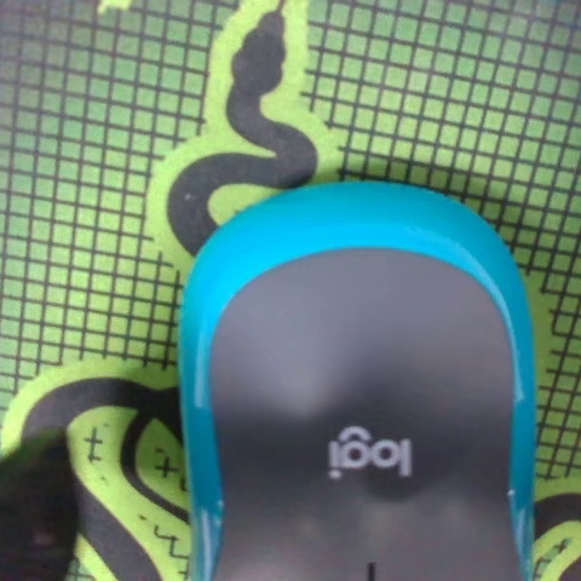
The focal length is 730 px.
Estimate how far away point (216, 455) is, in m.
0.103
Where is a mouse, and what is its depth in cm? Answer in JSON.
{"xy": [356, 400], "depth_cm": 9.8}
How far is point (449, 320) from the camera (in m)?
0.100
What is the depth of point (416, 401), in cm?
9.9
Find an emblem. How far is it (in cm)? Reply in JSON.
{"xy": [259, 133], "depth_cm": 12.2}
